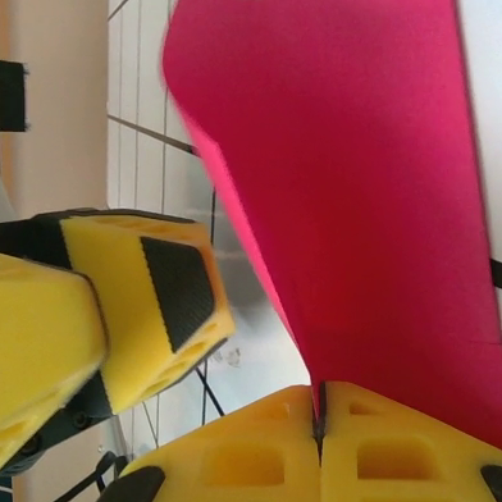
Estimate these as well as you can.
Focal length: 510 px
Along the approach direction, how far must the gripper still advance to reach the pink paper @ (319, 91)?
Something like 48mm.

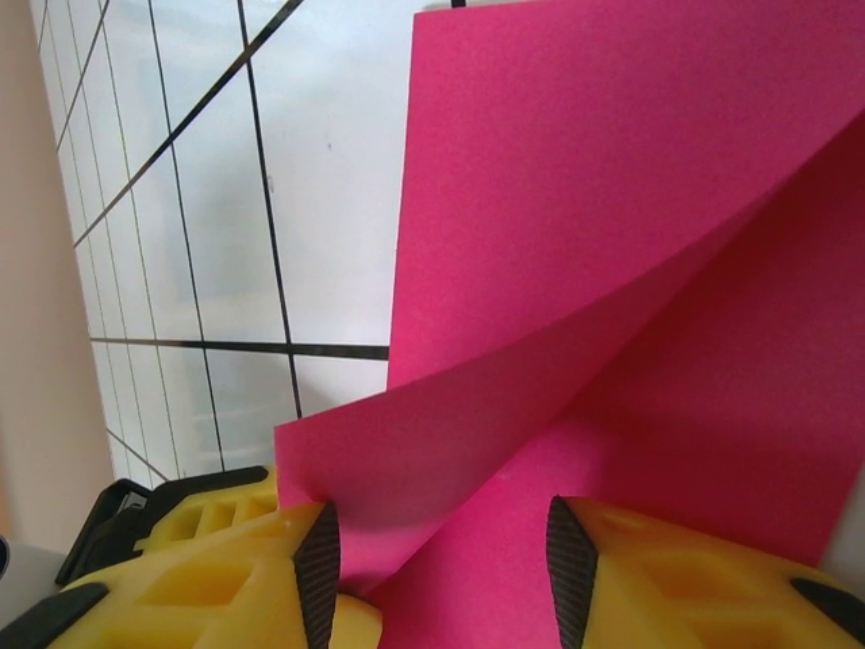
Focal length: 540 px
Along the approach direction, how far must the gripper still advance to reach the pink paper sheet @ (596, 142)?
Something like 22mm.

